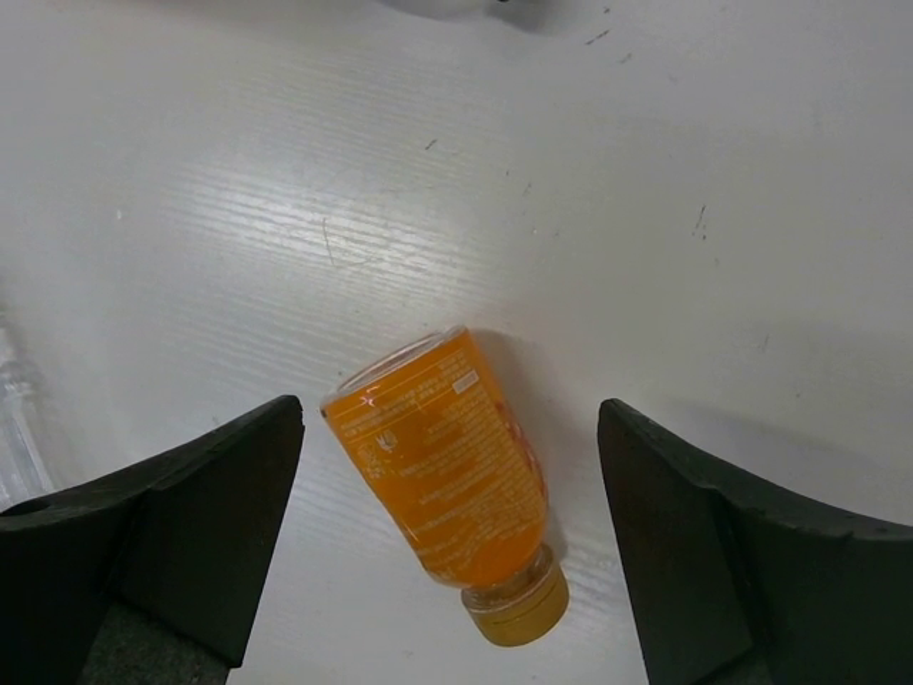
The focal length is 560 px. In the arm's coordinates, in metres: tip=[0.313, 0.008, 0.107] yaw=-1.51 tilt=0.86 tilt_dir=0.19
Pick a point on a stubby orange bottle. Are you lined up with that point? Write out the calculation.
Stubby orange bottle: at (422, 421)
Spot straight below the gripper: (471, 393)
Error right in the image: about -0.014 m
Error up in the image: about -0.009 m
Image right, in the arm's axes = (cos(yaw), sin(yaw)) = (cos(-1.51), sin(-1.51)) = (0.061, -0.998)
Image up, in the arm's axes = (-sin(yaw), cos(yaw)) = (0.998, 0.061)
Move = error right * image right + error up * image up = -0.014 * (0.061, -0.998) + (-0.009) * (0.998, 0.061) = (-0.010, 0.013) m
Target = tip + move = (0.313, 0.008) + (-0.010, 0.013) = (0.303, 0.021) m
Length of the move = sqrt((-0.010)^2 + 0.013^2) = 0.016 m
Lined up (within 0.02 m)? 0.016 < 0.02, so yes
